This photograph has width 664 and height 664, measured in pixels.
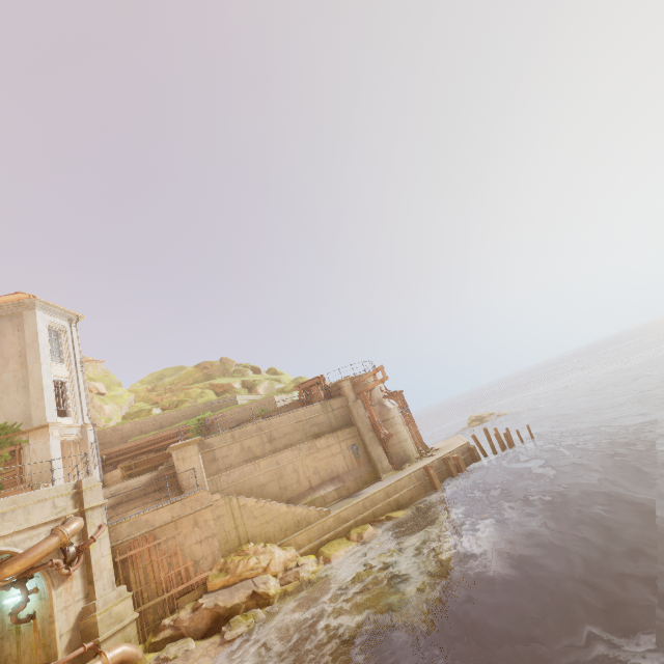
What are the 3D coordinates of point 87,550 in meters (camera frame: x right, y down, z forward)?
(-8.51, 7.61, 11.56)

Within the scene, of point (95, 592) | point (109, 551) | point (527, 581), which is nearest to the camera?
point (527, 581)

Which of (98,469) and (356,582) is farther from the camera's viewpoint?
(98,469)

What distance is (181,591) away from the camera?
1284 cm

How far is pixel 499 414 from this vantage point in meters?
45.8

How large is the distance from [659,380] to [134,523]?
1718 inches

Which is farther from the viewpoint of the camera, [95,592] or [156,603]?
[156,603]

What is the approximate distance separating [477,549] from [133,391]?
3721 centimetres

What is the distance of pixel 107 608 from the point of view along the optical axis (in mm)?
10953

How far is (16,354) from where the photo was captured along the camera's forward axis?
67.5 ft

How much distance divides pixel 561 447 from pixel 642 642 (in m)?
18.2

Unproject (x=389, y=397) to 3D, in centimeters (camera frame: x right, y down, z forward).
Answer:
(434, 496, 2502)

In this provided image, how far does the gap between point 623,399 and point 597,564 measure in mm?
27355

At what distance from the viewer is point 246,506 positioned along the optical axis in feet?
49.9

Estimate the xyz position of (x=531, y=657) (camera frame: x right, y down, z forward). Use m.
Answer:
(4.30, 7.00, 7.15)

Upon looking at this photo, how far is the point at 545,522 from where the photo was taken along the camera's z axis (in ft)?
42.6

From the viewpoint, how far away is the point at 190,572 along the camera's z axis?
13211 millimetres

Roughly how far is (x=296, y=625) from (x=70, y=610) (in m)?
7.24

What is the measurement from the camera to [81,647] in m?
10.1

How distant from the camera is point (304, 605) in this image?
12055mm

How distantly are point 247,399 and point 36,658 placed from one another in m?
20.4

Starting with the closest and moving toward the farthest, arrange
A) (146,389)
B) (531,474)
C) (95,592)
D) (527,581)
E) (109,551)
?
(527,581) → (95,592) → (109,551) → (531,474) → (146,389)

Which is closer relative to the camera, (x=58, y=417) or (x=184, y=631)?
(x=184, y=631)
